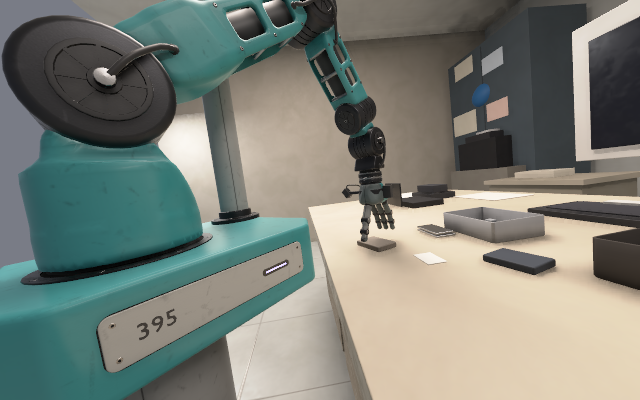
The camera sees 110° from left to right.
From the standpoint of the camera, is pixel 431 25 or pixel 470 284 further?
pixel 431 25

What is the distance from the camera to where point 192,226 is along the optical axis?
0.26 m

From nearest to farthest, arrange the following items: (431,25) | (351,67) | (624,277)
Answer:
(624,277)
(351,67)
(431,25)

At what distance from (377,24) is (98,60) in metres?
3.93

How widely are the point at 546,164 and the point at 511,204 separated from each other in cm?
232.0

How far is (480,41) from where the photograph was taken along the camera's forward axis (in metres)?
3.65

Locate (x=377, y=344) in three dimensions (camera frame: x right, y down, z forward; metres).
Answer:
(0.064, 0.162, 0.252)

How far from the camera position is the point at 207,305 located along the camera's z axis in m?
0.20

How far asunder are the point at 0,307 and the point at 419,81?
4383mm

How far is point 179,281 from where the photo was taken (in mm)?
184

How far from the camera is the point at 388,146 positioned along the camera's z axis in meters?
3.65

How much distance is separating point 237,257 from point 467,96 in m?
4.03

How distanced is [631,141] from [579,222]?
0.24 m

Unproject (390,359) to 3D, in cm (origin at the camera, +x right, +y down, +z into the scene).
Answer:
(7.2, 16.3, 22.9)

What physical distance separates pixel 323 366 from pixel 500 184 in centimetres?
229.6

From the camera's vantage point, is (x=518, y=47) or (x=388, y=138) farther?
(x=388, y=138)

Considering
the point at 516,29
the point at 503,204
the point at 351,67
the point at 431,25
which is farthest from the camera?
the point at 431,25

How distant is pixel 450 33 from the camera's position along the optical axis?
11.817 feet

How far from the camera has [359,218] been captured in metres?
1.02

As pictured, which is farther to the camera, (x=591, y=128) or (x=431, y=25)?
(x=431, y=25)

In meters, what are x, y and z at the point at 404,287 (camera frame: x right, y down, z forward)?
(0.138, 0.143, 0.367)

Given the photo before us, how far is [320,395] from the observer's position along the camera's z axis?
101.7cm

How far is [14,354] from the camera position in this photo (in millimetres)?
130
